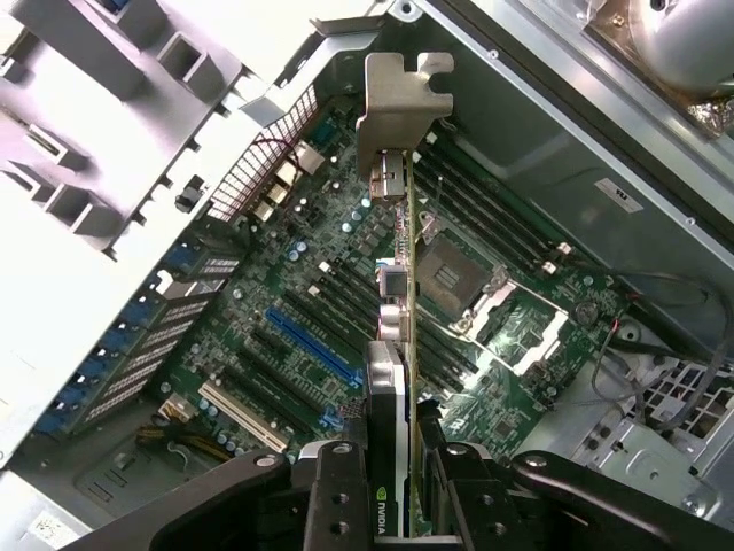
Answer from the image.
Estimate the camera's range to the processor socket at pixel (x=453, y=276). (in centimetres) 38.3
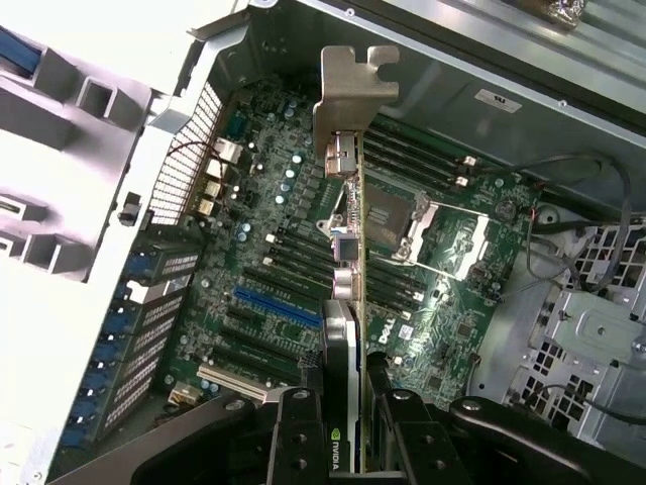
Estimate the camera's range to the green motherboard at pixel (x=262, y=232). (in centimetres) 37.9
